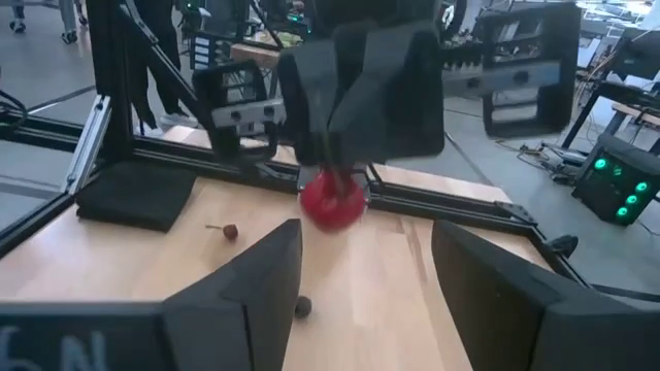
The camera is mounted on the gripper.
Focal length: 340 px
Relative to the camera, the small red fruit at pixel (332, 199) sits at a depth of 12 centimeters.
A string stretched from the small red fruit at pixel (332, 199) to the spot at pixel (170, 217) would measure 38 centimeters.
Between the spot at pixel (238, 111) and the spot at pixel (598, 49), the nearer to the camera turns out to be the spot at pixel (238, 111).
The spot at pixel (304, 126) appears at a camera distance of 17 centimeters.
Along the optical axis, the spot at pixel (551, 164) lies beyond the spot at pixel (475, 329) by 347 centimeters.
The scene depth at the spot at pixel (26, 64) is 281 centimeters.
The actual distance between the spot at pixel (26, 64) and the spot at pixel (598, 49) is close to 540 centimeters.
